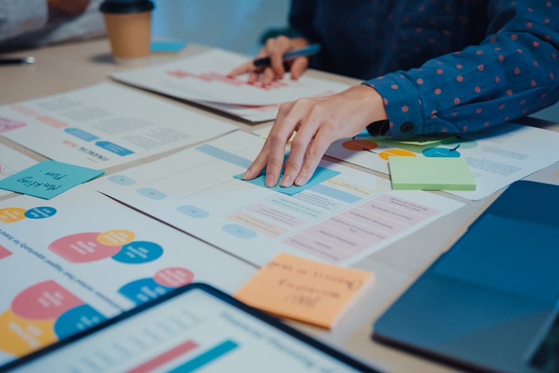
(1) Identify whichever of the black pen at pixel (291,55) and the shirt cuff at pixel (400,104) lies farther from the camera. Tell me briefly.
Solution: The black pen lies farther out.
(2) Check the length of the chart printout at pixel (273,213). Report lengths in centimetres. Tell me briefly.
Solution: It measures roughly 30.0cm.
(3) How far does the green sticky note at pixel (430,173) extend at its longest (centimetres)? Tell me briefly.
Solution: Roughly 7.2cm.
